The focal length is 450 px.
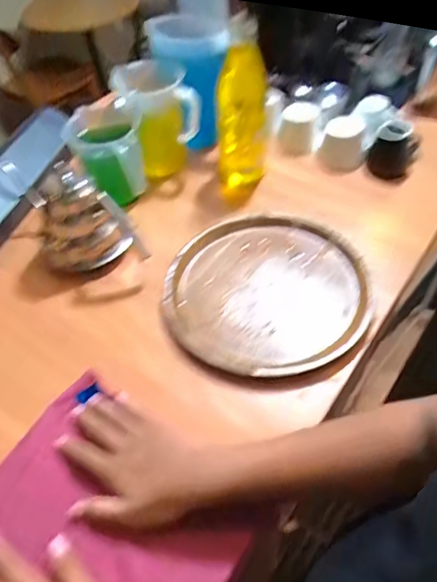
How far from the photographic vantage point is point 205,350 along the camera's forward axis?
23.45 inches

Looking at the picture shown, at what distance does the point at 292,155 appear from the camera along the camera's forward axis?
85.9 cm

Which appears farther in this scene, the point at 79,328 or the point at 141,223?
the point at 141,223

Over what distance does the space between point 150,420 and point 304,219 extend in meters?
0.417

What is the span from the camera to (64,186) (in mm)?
665

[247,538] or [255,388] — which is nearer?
[247,538]

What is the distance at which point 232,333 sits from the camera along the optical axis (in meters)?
0.610

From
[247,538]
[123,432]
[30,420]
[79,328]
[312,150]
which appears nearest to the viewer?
[247,538]

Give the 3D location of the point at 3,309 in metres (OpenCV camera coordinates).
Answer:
(-0.318, 0.028, 0.671)

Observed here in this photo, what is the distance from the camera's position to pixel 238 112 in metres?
0.728

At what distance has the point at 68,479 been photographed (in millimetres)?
499

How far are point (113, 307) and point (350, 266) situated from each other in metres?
0.362

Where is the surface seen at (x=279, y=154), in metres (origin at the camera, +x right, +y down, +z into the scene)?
(0.115, -0.254, 0.848)

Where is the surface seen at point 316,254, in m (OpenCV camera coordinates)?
(0.149, -0.055, 0.688)

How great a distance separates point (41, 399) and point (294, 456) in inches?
13.54

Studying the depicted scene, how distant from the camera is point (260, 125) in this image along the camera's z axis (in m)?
0.756

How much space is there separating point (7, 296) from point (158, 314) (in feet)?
0.780

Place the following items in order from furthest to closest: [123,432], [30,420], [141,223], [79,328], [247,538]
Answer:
[141,223], [79,328], [30,420], [123,432], [247,538]

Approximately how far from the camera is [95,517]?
46.6 centimetres

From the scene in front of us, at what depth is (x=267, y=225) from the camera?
2.452ft

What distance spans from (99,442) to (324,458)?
25.2 centimetres

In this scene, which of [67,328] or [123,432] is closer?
[123,432]

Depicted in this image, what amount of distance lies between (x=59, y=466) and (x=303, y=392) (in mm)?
299
